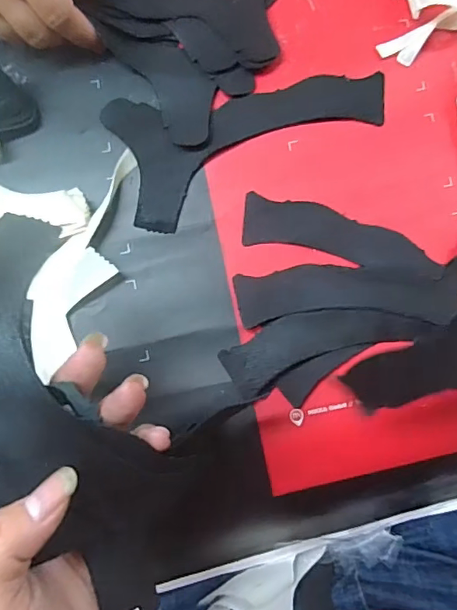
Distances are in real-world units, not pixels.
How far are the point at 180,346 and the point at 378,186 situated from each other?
16.9 centimetres

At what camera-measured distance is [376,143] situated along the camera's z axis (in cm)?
33.6

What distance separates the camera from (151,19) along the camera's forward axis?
342 mm

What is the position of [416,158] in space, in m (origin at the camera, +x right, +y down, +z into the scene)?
(0.127, -0.099, 0.336)

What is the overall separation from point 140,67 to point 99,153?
0.214ft

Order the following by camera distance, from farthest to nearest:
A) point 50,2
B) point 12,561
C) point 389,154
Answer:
point 389,154, point 50,2, point 12,561

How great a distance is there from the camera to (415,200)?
0.330 meters

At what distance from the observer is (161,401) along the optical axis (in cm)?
32.4

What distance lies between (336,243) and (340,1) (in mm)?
175

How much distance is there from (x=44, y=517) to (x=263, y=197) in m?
0.227

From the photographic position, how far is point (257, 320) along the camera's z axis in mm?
320

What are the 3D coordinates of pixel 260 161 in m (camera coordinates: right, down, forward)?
(0.022, -0.097, 0.336)

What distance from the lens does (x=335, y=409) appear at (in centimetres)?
31.6

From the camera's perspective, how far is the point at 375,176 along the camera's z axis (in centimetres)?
33.3

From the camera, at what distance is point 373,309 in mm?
312

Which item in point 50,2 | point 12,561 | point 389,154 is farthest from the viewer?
point 389,154

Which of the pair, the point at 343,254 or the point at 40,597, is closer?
the point at 40,597

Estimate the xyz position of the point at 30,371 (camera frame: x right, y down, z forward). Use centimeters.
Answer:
(-7.3, 2.5, 19.2)

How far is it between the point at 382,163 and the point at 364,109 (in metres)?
0.040

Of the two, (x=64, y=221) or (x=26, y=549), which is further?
(x=64, y=221)

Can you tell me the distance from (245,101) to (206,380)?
0.618ft

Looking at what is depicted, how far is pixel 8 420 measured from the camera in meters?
0.191

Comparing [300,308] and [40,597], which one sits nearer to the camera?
[40,597]
